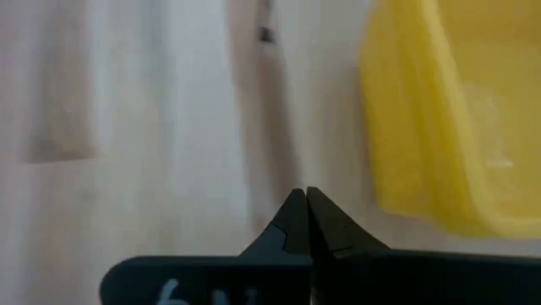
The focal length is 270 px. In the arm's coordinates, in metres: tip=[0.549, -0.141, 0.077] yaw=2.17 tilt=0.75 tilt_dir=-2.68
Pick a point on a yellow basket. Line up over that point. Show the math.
Yellow basket: at (428, 47)
Where the gripper would land: (277, 225)
Gap right in the picture ~ 0.045 m
Gap up in the picture ~ 0.053 m
Picture right, in the arm's axes = (cos(yaw), sin(yaw)) = (cos(2.17), sin(2.17)) = (-0.564, 0.826)
Picture up, in the arm's axes = (-sin(yaw), cos(yaw)) = (-0.826, -0.564)
Move = gap right * picture right + gap up * picture up = 0.045 * (-0.564, 0.826) + 0.053 * (-0.826, -0.564) = (-0.069, 0.007) m
New position = tip + move = (0.549, -0.141) + (-0.069, 0.007) = (0.480, -0.134) m
Length of the move = sqrt((-0.069)**2 + 0.007**2) = 0.069 m
Lined up before moving (within 0.02 m)? 0.069 >= 0.02, so no
